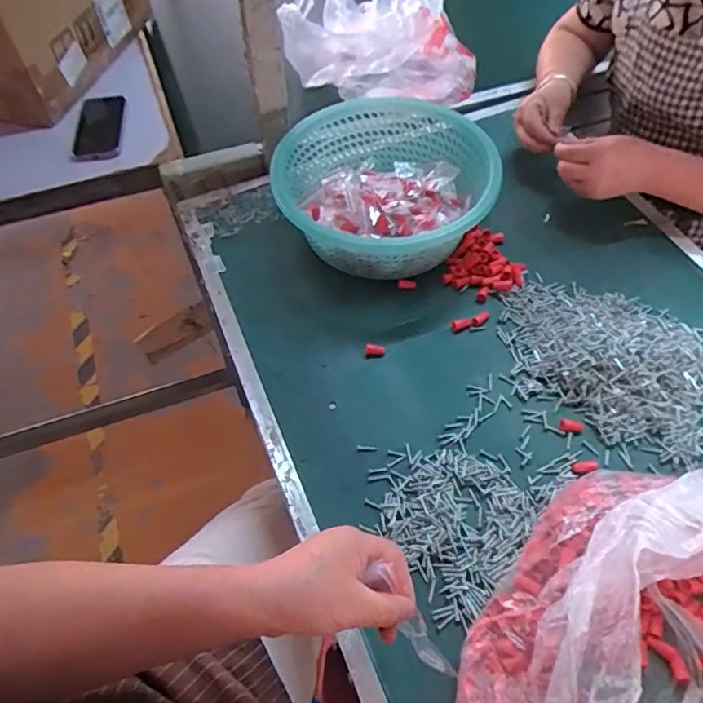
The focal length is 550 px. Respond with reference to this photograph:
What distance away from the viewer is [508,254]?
729 mm

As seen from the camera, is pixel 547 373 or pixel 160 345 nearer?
pixel 547 373

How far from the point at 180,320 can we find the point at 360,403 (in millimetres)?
906

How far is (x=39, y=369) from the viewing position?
1548 mm

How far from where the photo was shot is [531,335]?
0.643 metres

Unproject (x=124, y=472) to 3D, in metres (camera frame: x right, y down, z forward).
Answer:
(-0.566, 0.302, 1.379)

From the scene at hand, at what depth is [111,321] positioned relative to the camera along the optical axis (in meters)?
1.621

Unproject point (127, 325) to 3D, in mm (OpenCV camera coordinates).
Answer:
(-640, -73, 1584)

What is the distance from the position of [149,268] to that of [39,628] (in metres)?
1.527

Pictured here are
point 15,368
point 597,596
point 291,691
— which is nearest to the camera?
point 597,596

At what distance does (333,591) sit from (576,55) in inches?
35.80

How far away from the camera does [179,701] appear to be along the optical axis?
1.425ft

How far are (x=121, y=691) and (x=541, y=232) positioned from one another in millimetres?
688

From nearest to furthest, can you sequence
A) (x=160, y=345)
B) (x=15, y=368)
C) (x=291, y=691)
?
(x=291, y=691), (x=160, y=345), (x=15, y=368)

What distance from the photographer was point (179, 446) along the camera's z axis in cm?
143.8

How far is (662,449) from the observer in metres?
0.570

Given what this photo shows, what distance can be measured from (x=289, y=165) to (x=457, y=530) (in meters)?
0.483

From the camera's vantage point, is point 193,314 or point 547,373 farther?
point 193,314

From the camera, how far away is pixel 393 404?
610mm

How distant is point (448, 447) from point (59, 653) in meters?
0.375

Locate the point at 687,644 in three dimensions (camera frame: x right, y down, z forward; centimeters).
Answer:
(28.1, 24.5, 46.3)

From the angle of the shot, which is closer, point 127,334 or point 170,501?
point 170,501

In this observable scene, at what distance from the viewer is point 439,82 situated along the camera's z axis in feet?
2.925
